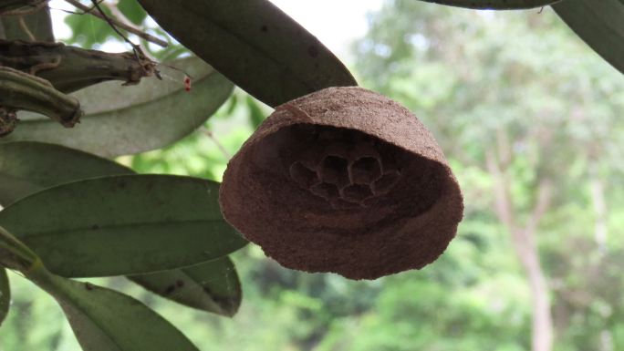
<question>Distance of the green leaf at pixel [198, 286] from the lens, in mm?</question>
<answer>220 millimetres</answer>
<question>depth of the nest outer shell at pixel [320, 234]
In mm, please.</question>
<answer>178 millimetres</answer>
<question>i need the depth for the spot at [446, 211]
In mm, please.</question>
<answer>174 millimetres</answer>
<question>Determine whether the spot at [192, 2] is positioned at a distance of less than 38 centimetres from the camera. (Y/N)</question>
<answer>Y</answer>
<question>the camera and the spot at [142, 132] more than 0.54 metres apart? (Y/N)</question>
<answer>N</answer>
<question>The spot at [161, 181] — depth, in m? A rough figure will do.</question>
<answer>0.19 metres</answer>
